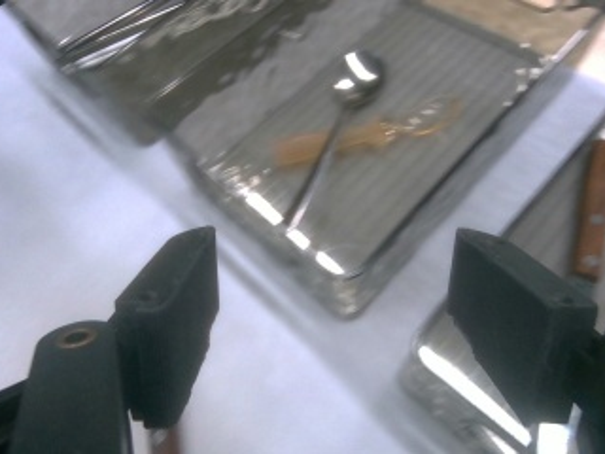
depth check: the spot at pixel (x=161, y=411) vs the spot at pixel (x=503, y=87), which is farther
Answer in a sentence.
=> I think the spot at pixel (x=503, y=87).
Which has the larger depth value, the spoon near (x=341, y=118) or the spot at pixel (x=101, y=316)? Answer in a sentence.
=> I'd go with the spoon near (x=341, y=118).
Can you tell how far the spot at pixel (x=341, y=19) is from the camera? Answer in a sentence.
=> That's 309 mm.
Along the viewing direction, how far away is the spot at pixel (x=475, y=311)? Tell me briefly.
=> About 90 mm from the camera.
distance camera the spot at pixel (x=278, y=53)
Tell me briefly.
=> Maybe 281 mm.
